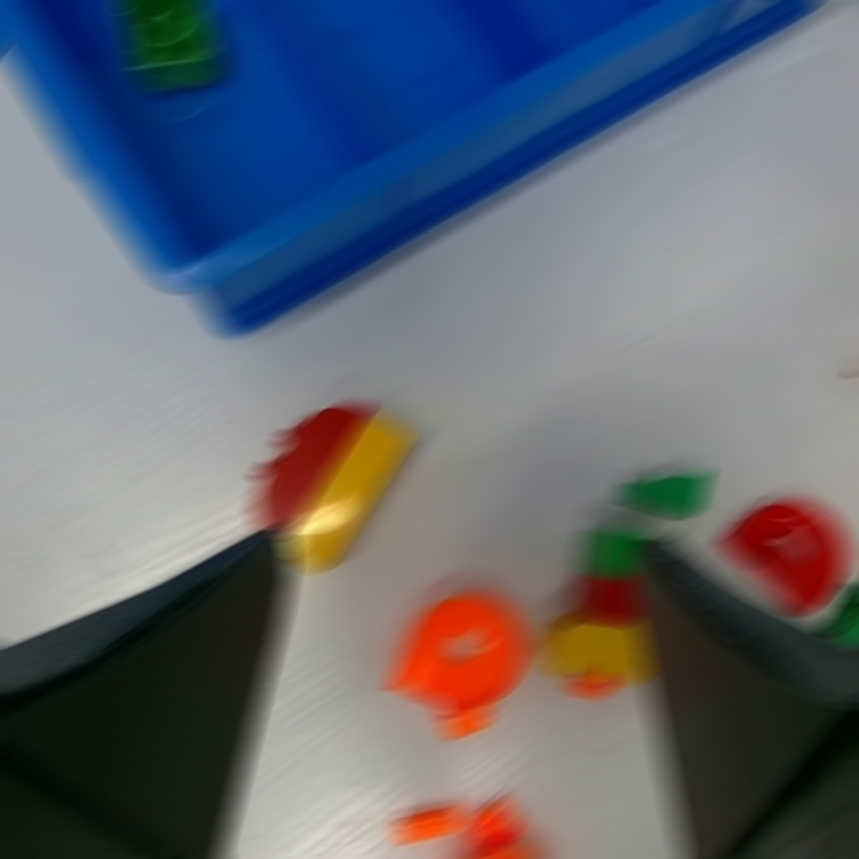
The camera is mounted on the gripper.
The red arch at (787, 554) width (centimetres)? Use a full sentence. The red arch at (787, 554) is approximately 5.1 cm in width.
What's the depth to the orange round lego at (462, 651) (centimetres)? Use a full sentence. From the lens, the orange round lego at (462, 651) is about 32.3 cm away.
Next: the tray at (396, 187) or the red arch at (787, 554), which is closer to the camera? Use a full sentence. Measured from the camera, the closer of the tray at (396, 187) and the red arch at (787, 554) is the tray.
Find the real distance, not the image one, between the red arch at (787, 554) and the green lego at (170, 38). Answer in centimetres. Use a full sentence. Between the red arch at (787, 554) and the green lego at (170, 38), the distance is 35.1 cm.
